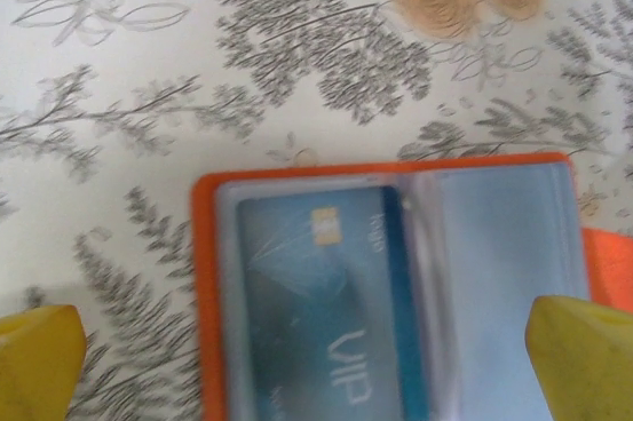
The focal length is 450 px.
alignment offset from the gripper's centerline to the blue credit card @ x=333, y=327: right 1.0 cm, down 3.3 cm
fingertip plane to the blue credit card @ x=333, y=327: 3.0 cm
